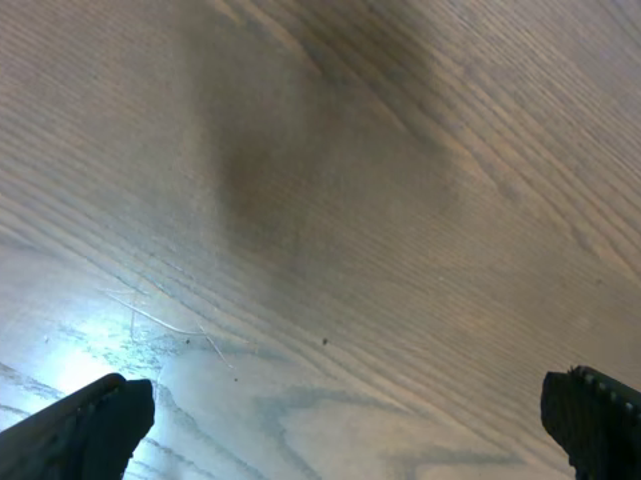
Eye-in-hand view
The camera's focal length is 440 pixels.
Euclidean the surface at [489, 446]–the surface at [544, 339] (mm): 95
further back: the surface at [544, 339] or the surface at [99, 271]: surface at [544, 339]
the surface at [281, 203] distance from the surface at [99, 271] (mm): 115
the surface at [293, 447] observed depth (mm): 290
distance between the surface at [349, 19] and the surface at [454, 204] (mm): 152
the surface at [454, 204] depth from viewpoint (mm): 320
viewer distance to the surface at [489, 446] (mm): 328
